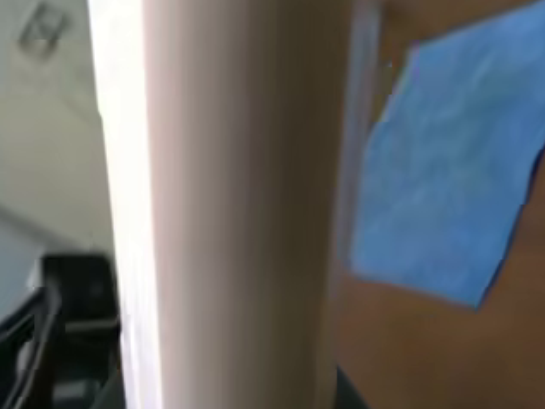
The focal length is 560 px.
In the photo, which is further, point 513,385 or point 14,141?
point 14,141

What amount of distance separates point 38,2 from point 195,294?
5.748ft

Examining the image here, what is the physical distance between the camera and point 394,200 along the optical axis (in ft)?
2.01

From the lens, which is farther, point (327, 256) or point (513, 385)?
point (513, 385)

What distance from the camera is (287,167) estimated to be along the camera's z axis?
0.06 meters

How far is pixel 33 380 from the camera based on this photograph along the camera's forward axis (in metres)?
0.22

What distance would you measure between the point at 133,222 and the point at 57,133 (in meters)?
1.70

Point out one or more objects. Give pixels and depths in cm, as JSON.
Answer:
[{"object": "white barrel", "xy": [227, 167], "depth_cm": 5.4}]

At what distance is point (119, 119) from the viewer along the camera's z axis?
0.195 ft

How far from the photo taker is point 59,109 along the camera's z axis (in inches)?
63.80

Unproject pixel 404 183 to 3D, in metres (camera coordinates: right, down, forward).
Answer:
(0.139, -0.024, 0.614)

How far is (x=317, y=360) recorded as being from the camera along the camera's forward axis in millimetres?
68

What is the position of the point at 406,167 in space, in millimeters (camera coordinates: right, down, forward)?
(144, -41, 626)

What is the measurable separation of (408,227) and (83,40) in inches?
53.92

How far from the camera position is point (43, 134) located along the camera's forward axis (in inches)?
63.36

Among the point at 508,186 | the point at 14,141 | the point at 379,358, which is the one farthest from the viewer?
the point at 14,141

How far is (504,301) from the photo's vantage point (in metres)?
0.42

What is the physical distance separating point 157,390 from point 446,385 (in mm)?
406
